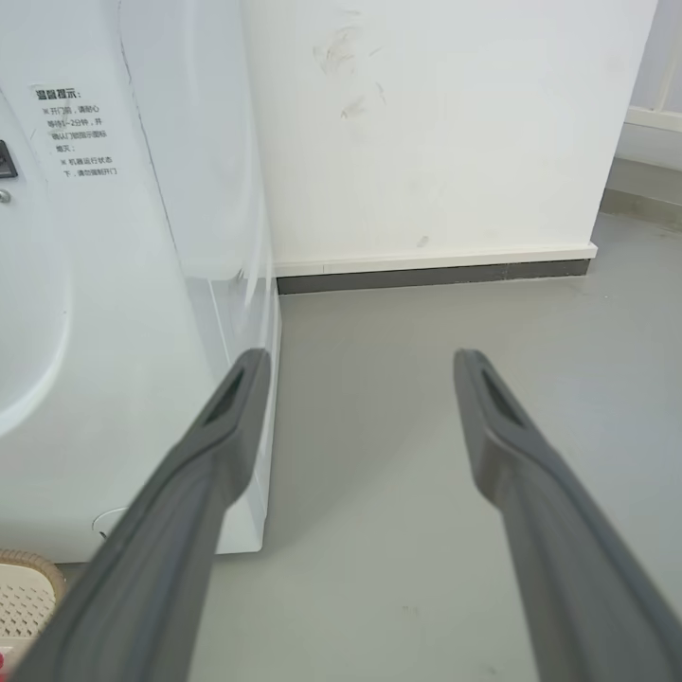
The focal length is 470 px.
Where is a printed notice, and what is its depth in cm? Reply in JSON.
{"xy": [72, 131], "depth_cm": 25.2}
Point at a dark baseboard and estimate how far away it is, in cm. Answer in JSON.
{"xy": [547, 268], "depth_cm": 101.5}
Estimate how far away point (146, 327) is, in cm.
33.6
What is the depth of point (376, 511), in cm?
61.3
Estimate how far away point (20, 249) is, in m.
0.31
